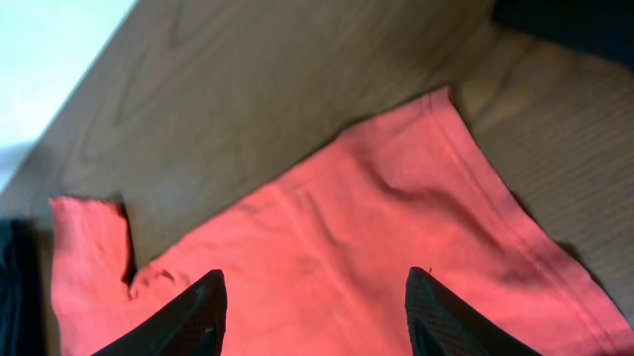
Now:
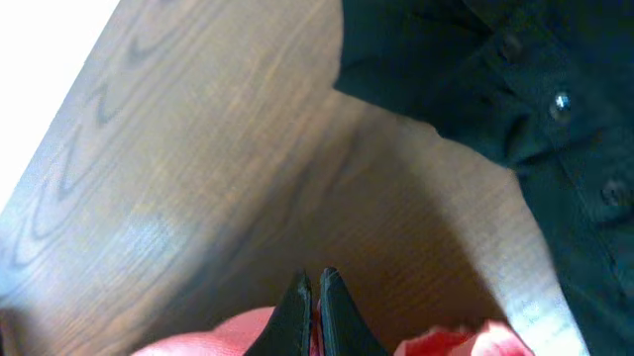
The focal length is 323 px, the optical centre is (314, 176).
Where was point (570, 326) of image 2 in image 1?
out of view
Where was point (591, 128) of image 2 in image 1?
out of view
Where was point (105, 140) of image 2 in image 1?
[176, 66]
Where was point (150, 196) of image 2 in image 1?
[226, 129]
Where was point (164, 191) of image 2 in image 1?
[246, 125]
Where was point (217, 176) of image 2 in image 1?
[314, 113]
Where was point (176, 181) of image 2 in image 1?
[262, 115]
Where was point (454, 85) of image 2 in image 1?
out of view
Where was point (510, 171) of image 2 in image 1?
out of view
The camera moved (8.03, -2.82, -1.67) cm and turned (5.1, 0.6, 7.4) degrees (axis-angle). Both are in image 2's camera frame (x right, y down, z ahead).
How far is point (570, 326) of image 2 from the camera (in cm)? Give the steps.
Same point in image 1: out of view, so can't triangulate
Depth by eye: about 16.6 cm
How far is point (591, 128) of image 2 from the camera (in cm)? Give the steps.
Same point in image 1: out of view, so can't triangulate
Depth by eye: about 14.6 cm
